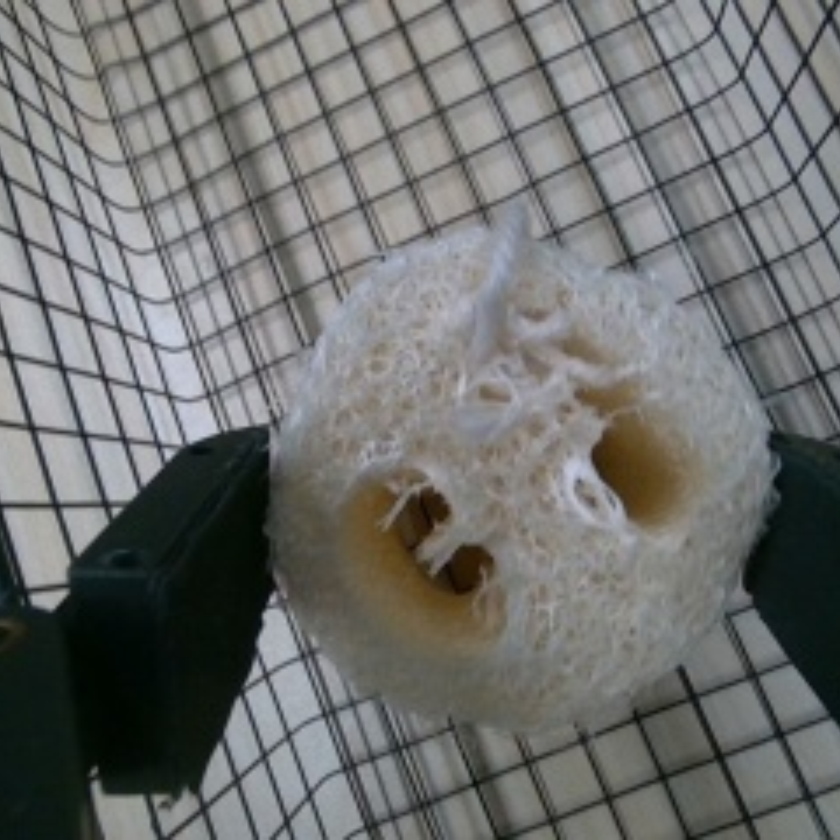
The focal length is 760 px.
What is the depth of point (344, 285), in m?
0.183
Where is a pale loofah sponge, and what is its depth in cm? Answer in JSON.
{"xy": [523, 460], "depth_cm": 7.7}
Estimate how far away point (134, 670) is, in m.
0.066
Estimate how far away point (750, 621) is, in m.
0.161
